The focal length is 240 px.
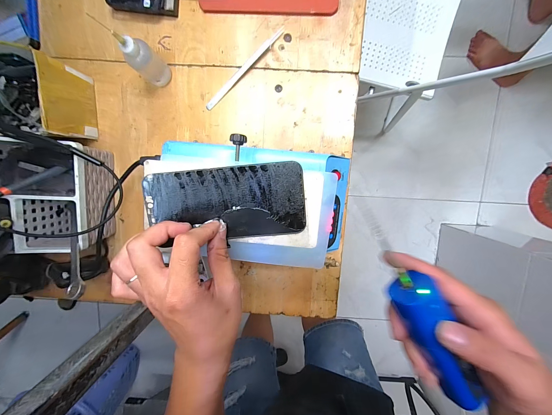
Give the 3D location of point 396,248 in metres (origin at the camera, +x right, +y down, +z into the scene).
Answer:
(0.557, 0.190, 1.102)

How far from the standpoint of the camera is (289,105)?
0.364 meters

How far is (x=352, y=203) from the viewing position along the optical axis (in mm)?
1092

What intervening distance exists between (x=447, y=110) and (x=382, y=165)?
324 mm

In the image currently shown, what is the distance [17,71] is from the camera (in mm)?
324

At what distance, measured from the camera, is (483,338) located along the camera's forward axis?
17.6 cm

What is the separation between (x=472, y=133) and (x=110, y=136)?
1.264 metres

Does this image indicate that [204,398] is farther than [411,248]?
No

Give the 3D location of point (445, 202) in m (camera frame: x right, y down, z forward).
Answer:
(0.759, -0.021, 1.064)

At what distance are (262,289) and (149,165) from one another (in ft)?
0.886

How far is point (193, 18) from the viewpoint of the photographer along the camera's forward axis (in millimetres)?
347

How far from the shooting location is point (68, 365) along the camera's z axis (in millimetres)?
250

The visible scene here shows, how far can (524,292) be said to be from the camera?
702 mm

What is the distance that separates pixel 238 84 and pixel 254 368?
65.0cm

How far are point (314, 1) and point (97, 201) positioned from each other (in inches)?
16.82

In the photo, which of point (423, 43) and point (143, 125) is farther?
point (423, 43)

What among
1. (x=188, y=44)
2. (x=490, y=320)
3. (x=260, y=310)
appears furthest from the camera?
(x=260, y=310)

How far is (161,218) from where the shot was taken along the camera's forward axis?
238 mm

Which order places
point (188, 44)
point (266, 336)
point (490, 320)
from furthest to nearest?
1. point (266, 336)
2. point (188, 44)
3. point (490, 320)

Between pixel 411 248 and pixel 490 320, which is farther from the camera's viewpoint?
pixel 411 248

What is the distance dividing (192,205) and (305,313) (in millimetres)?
287

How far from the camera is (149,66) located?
314 millimetres

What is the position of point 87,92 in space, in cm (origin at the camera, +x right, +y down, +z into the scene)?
(-27.9, -17.0, 35.3)
